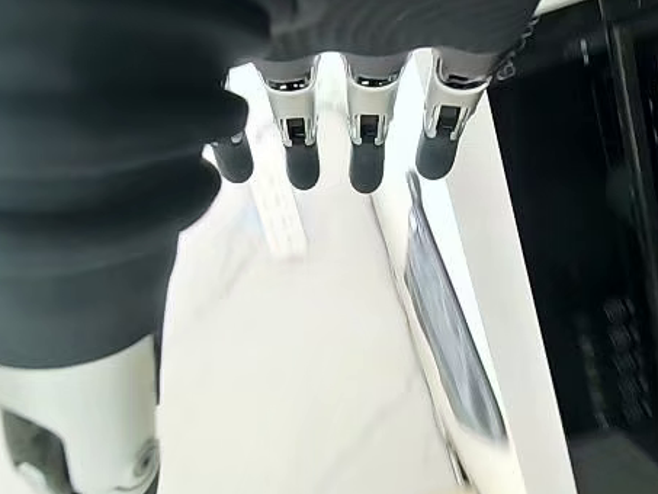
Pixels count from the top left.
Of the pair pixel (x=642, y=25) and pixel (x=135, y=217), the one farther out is pixel (x=642, y=25).
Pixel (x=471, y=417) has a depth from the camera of 47.9 centimeters.
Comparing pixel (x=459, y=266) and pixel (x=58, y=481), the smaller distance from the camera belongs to pixel (x=58, y=481).
